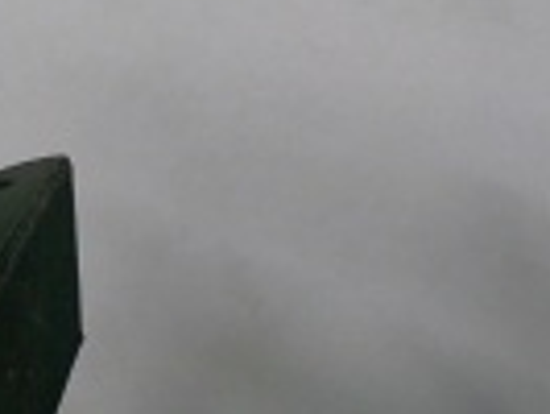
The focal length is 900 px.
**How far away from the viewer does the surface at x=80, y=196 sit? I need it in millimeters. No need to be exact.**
137 mm

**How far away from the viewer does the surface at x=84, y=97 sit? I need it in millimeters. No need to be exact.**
146 mm

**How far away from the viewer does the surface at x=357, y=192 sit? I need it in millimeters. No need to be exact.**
136 mm

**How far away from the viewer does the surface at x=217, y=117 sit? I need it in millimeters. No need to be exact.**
143 mm

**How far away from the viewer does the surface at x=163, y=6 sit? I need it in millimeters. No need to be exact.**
155 mm

